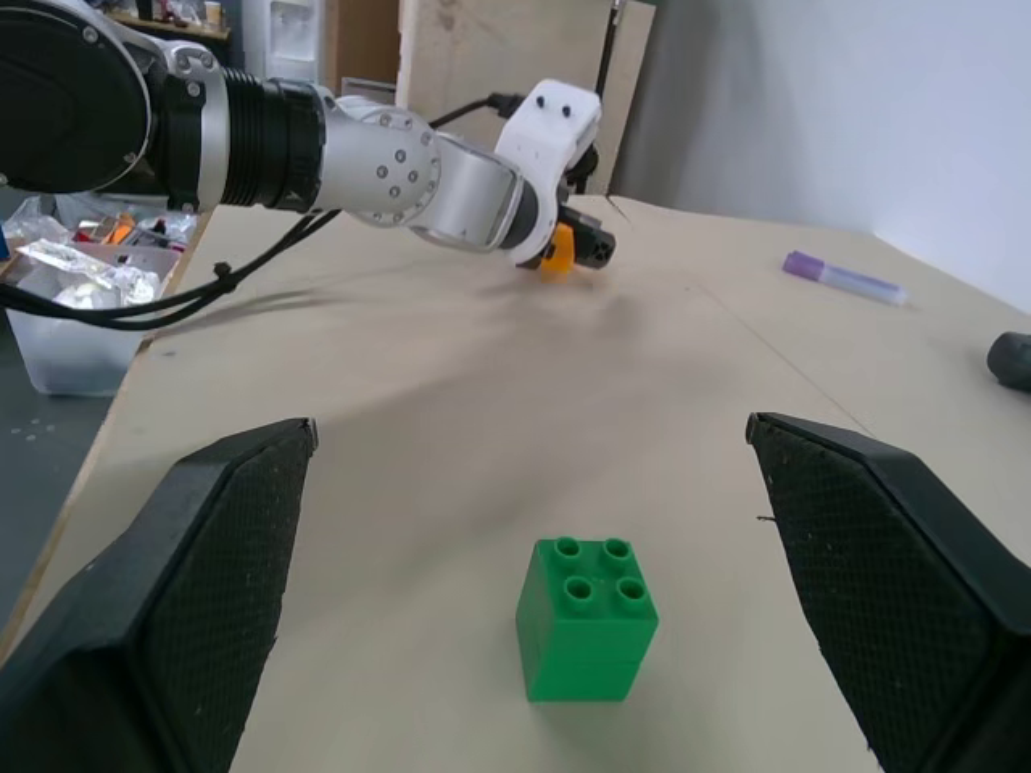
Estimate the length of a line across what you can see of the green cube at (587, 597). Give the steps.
True size: about 4.8 cm
Endpoints: (587, 540), (587, 701)
Apparent size = 701 - 540 = 161 px
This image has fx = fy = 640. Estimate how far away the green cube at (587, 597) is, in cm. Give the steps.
Distance = focal length * true size / apparent size = 640 * 4.8 / 161 = 19.1 cm
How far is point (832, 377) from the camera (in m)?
0.42
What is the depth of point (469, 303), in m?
0.42
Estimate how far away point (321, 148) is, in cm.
28.3
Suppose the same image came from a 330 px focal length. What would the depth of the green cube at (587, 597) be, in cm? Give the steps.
Distance = focal length * true size / apparent size = 330 * 4.8 / 161 = 9.8 cm
